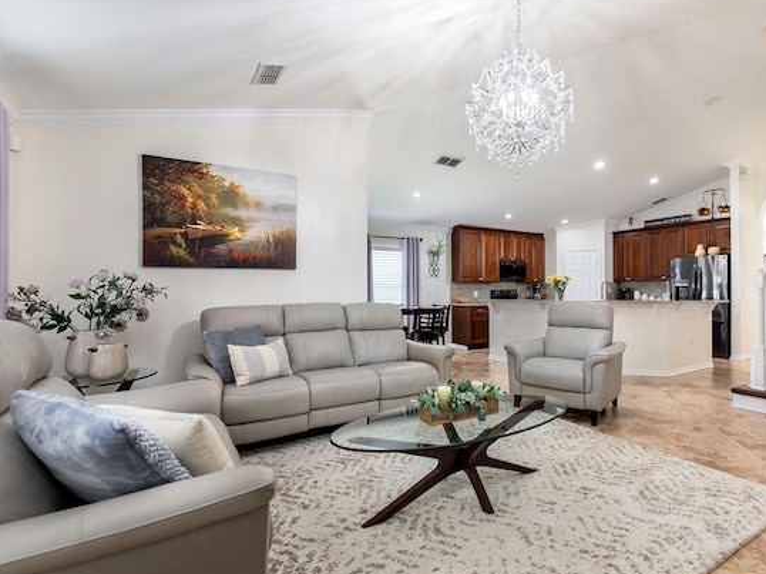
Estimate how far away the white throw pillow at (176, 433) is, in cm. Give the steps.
Endpoints: (100, 406), (239, 463)
Real size: about 43.0 cm
Size in pixels = sqrt((239 - 100)^2 + (463 - 406)^2) = 150 px
Focal length: about 430 px
Depth = focal length * real size / size in pixels = 430 * 43.0 / 150 = 123.3 cm
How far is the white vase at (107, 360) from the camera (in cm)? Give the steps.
Endpoints: (87, 362), (128, 362)
Real size: about 26.0 cm
Size in pixels = 128 - 87 = 41 px
Depth = focal length * real size / size in pixels = 430 * 26.0 / 41 = 272.7 cm
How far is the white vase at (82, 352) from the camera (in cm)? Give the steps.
Endpoints: (105, 331), (70, 376)
Real size: about 36.4 cm
Size in pixels = sqrt((105 - 70)^2 + (376 - 331)^2) = 57 px
Depth = focal length * real size / size in pixels = 430 * 36.4 / 57 = 274.6 cm
